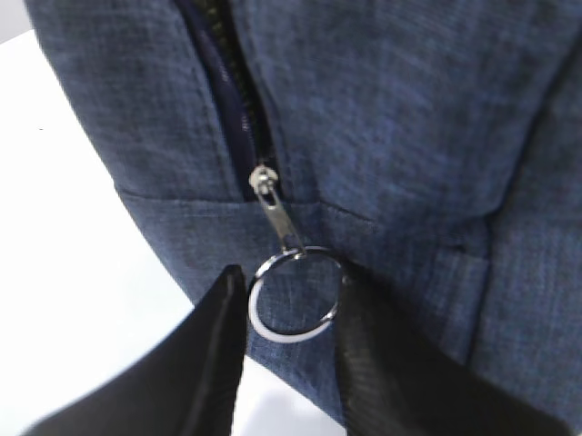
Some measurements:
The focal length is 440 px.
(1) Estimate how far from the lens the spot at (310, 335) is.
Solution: Roughly 12.1 cm from the viewpoint.
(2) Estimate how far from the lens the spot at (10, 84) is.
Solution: Roughly 47.8 cm from the viewpoint.
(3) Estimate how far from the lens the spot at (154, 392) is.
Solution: Roughly 6.6 cm from the viewpoint.
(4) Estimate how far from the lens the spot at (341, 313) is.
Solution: Roughly 11.0 cm from the viewpoint.
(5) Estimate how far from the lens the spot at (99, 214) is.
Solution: Roughly 27.7 cm from the viewpoint.
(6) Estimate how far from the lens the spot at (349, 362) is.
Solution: Roughly 10.2 cm from the viewpoint.
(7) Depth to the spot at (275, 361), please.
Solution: 13.7 cm or so.
